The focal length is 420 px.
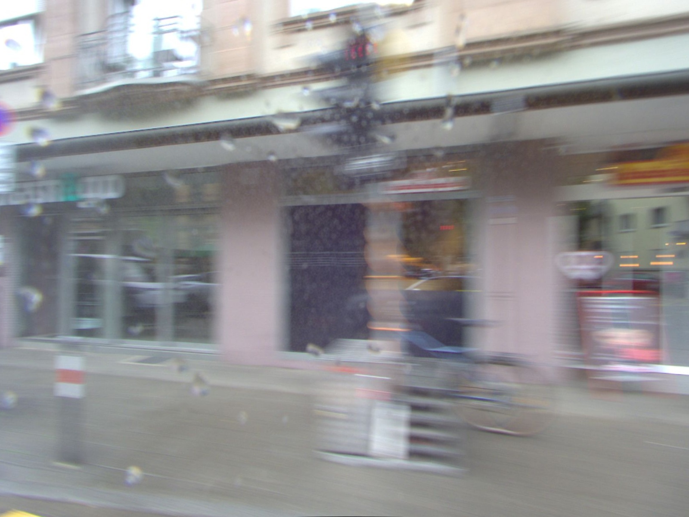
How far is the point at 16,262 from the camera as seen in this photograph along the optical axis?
26.0 ft

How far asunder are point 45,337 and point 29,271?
1.24 m

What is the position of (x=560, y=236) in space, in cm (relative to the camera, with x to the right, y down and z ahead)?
(264, -26, 514)

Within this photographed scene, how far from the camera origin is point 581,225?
15.5m

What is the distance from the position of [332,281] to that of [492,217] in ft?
7.57

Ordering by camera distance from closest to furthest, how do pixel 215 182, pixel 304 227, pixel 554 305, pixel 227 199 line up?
pixel 554 305, pixel 304 227, pixel 227 199, pixel 215 182

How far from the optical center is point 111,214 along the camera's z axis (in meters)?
7.25

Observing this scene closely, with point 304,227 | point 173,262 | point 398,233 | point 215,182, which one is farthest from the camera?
point 398,233

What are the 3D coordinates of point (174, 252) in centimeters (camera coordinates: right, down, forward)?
(-281, -10, 700)

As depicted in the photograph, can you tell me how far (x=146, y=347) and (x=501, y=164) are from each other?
6.04m

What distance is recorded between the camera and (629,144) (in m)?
5.34

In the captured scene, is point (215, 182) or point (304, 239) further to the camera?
point (215, 182)

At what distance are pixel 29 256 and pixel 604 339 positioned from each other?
9563mm

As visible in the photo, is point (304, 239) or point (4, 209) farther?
point (4, 209)

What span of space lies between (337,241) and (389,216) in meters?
2.53

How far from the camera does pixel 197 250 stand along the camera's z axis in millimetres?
12628

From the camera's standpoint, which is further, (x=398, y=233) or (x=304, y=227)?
(x=398, y=233)

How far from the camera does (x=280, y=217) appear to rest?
247 inches

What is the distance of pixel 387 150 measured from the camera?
10.2 ft

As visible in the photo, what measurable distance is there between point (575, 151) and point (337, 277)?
3.61 meters

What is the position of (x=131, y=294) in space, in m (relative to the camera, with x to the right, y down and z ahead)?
(-3.79, 0.62, 7.57)

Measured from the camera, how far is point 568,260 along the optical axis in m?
5.25

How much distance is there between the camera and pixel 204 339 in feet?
25.6
